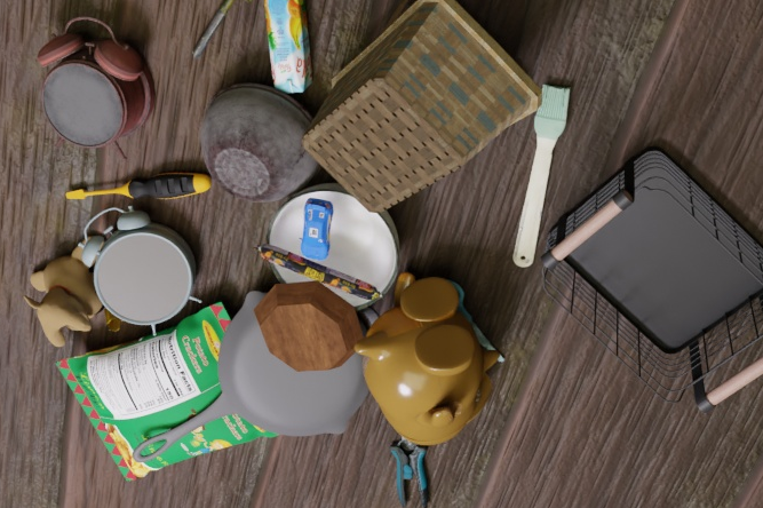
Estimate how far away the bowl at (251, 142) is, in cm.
115.9
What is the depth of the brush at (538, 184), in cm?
114.1
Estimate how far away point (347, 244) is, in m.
1.16
